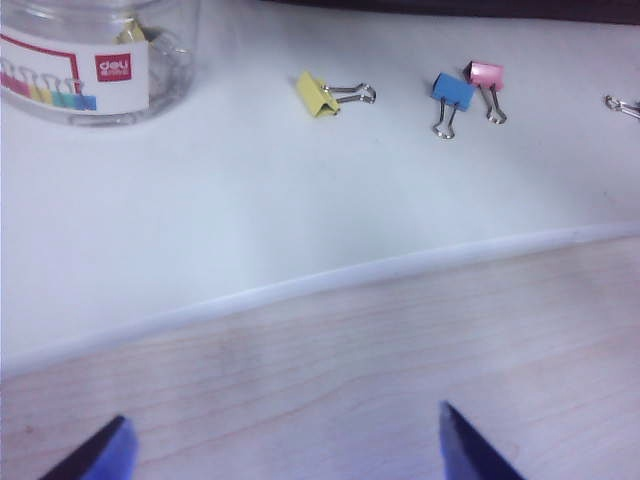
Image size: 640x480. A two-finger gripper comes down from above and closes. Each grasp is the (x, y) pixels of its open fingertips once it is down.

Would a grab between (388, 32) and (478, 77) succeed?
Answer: No

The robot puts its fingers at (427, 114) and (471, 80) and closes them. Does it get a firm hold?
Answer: No

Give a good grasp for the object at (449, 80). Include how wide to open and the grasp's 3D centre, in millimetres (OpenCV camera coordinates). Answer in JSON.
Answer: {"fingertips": [[422, 89], [477, 100]], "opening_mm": 41, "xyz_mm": [80, -96, 300]}

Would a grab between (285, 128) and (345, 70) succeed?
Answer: No

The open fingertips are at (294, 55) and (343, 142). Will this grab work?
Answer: Yes

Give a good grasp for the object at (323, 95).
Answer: [[290, 64], [342, 132]]

